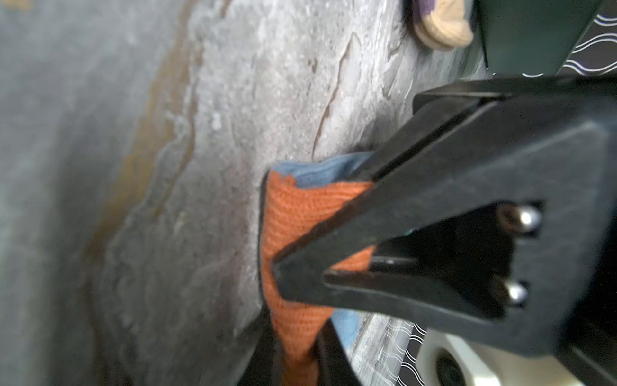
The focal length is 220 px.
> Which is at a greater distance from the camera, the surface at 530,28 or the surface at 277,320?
surface at 530,28
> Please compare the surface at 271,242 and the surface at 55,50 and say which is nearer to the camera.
surface at 55,50
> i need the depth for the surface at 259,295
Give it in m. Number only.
0.08
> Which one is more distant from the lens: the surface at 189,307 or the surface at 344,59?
surface at 344,59
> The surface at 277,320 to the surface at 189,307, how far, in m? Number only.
0.03
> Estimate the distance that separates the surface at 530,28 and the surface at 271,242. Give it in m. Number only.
0.34
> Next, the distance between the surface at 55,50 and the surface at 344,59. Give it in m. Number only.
0.08
